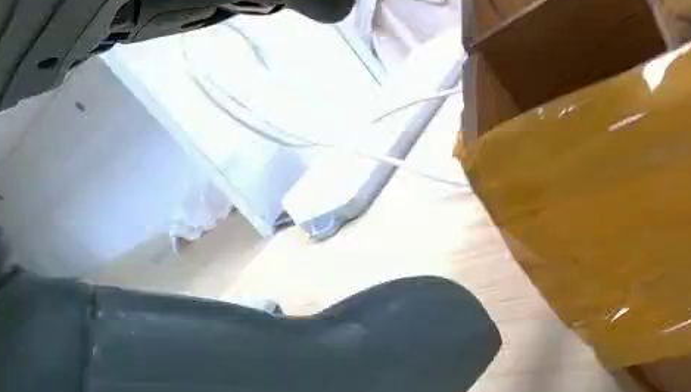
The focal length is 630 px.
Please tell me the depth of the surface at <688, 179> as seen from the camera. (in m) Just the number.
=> 0.094
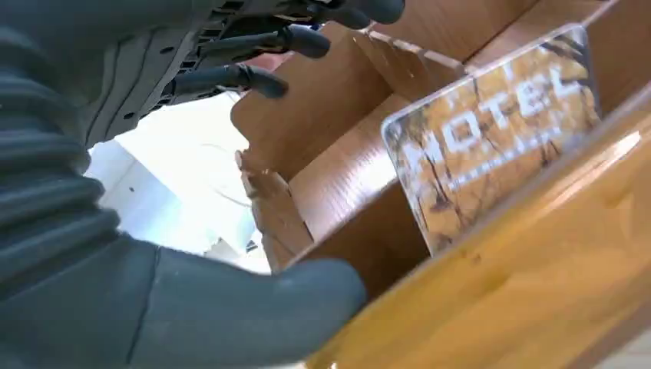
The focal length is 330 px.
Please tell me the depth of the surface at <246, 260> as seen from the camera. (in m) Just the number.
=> 0.411
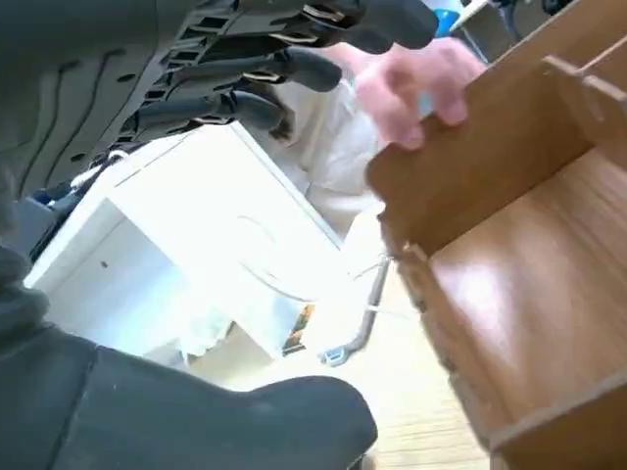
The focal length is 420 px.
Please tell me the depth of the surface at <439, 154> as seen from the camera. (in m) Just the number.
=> 0.253
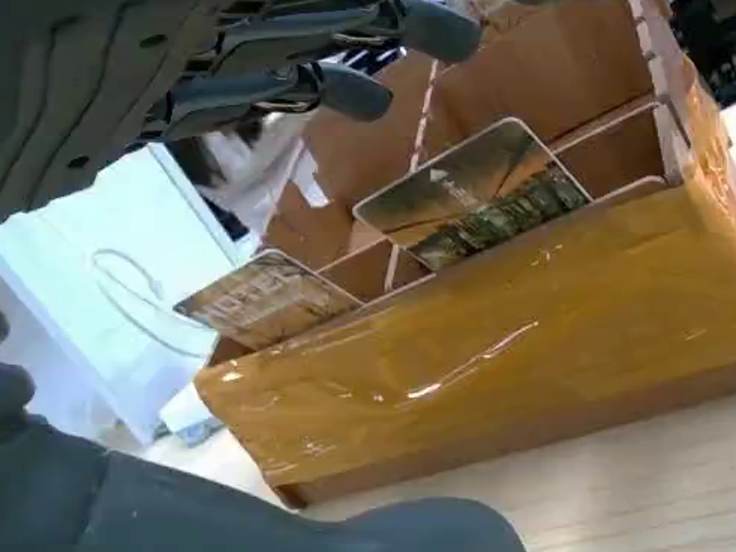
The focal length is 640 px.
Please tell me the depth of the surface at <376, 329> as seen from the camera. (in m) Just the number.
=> 0.205
